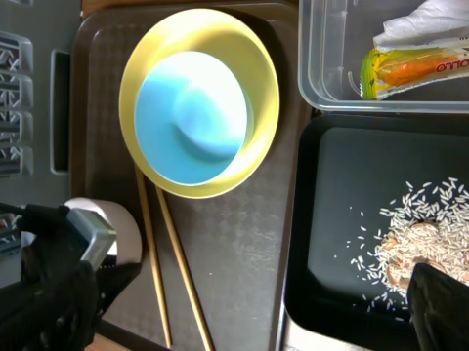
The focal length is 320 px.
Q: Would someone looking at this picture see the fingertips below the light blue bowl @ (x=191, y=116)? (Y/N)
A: Y.
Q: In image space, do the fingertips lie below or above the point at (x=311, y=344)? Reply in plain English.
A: In the 2D image, the fingertips are above the point at (x=311, y=344).
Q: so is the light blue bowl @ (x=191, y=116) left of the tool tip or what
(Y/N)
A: Y
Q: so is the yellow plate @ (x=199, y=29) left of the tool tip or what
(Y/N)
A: Y
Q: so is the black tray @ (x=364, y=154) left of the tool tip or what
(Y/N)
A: N
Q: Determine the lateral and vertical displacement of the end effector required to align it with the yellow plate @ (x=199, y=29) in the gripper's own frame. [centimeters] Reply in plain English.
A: The in-plane displacement from the gripper axis to the yellow plate @ (x=199, y=29) amounts to 5.0 centimeters to the left and 7.2 centimeters up.
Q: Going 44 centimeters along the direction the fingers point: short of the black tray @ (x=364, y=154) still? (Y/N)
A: N
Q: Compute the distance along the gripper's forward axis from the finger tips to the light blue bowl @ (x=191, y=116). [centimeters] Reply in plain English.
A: Projected onto the approach axis, the distance from the fingertips to the light blue bowl @ (x=191, y=116) comes to 25.9 centimeters.
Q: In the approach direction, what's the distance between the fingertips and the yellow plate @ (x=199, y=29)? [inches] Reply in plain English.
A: Moving straight along its axis, the tool tip reaches the level of the yellow plate @ (x=199, y=29) after 10.8 inches.
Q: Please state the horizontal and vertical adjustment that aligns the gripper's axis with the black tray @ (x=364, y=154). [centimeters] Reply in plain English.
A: The in-plane displacement from the gripper axis to the black tray @ (x=364, y=154) amounts to 10.0 centimeters to the right and 2.8 centimeters down.
